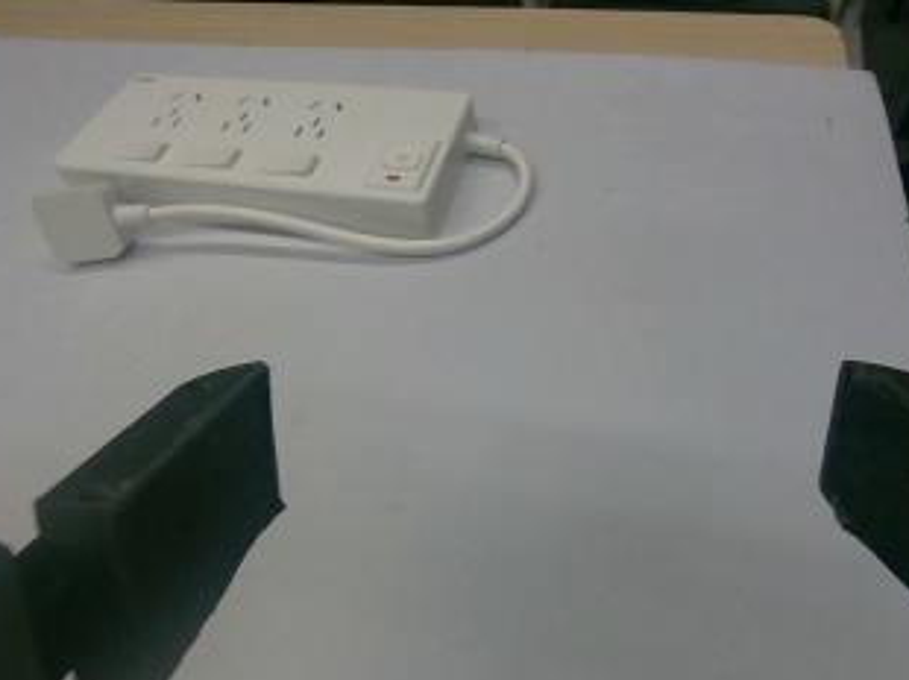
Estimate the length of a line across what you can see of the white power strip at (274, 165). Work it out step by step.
True span ≈ 24.6 cm
Opposite edges: (59, 171), (522, 159)
Apparent span = √((522 - 59)² + (171 - 159)²) = 463 px
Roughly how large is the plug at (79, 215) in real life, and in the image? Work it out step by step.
True span ≈ 3.4 cm
Opposite edges: (71, 189), (94, 259)
Apparent span = √((94 - 71)² + (259 - 189)²) = 74 px
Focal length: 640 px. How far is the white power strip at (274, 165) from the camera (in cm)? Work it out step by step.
Distance from the camera = focal length × true span / apparent span = 640 × 24.6 / 463 = 34.0 cm
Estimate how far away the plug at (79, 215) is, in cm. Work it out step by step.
Distance from the camera = focal length × true span / apparent span = 640 × 3.4 / 74 = 29.4 cm
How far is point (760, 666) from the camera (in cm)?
19.1
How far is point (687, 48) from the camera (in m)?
0.418
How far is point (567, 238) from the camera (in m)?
0.300
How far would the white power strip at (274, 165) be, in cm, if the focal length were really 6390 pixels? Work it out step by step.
Distance from the camera = focal length × true span / apparent span = 6390 × 24.6 / 463 = 339.5 cm
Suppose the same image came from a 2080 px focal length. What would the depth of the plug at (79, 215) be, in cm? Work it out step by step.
Distance from the camera = focal length × true span / apparent span = 2080 × 3.4 / 74 = 95.6 cm
